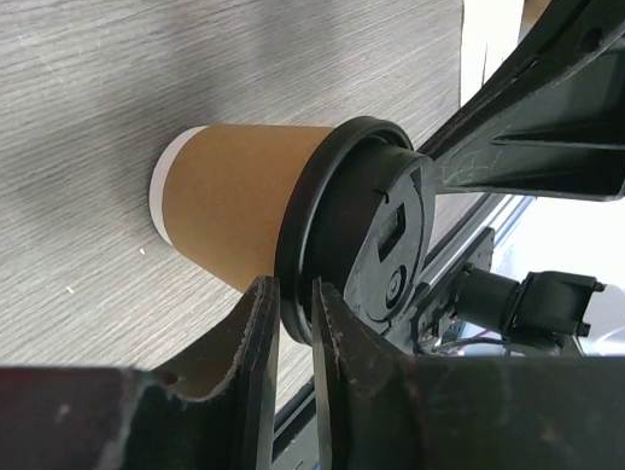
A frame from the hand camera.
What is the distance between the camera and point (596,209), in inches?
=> The depth is 28.7in.
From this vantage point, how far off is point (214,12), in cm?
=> Depth: 21.0cm.
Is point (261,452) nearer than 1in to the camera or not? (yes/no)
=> No
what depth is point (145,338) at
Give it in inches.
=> I'd say 9.0in.
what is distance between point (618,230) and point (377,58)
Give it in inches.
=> It comes to 23.3in.
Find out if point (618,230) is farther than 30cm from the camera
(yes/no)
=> Yes
